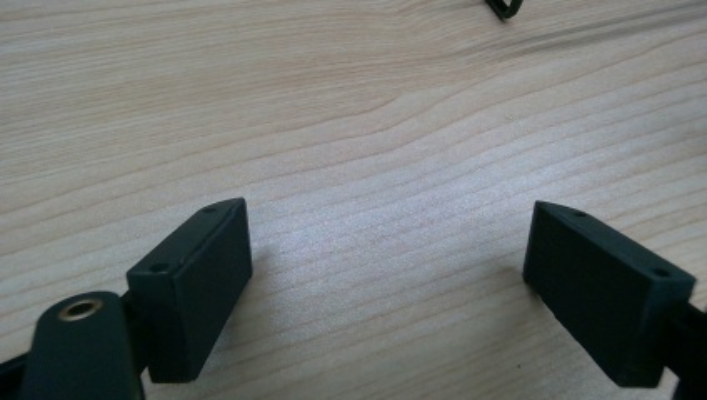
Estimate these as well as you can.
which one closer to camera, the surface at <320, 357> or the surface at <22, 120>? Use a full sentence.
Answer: Out of the surface at <320, 357> and the surface at <22, 120>, closest to the camera is the surface at <320, 357>.
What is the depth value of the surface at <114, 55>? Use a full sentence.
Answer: The surface at <114, 55> appears at a camera distance of 5.7 inches.
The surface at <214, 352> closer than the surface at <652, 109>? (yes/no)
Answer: Yes.
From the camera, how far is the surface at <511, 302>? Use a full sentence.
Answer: Relative to the camera, the surface at <511, 302> sits at a depth of 3.9 inches.
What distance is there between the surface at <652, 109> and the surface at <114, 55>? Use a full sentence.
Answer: Measured in 3D, the distance from the surface at <652, 109> to the surface at <114, 55> is 8.2 inches.
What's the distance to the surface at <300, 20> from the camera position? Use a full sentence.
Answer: Measured from the camera, the surface at <300, 20> is 6.1 inches away.
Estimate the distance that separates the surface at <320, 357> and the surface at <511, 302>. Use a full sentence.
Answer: Measured point to point, the surface at <320, 357> and the surface at <511, 302> are 2.1 inches apart.
